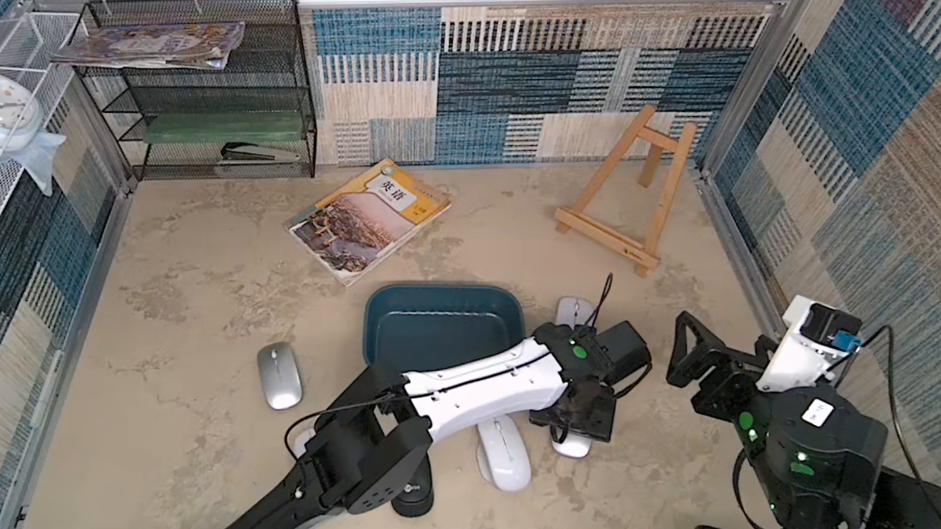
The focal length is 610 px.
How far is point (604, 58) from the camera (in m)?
1.087
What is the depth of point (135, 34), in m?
0.936
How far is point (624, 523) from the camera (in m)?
0.815
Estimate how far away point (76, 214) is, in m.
1.095
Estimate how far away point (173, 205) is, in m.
1.186
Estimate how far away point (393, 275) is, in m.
1.075
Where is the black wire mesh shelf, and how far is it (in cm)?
(250, 116), 113.8 cm
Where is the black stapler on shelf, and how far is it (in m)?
(232, 150), 1.115 m
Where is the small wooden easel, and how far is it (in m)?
(592, 230), 1.065 m
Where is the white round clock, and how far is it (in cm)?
(2, 111), 76.6 cm
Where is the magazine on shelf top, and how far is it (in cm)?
(202, 43), 88.7 cm
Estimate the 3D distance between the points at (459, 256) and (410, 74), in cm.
34.1
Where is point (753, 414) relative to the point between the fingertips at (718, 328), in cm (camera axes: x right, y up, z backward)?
-2.5, -5.9, 10.6
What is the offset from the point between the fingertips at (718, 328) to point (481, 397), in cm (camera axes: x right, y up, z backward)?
-25.7, -6.0, 4.5
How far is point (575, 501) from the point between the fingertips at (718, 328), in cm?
33.9
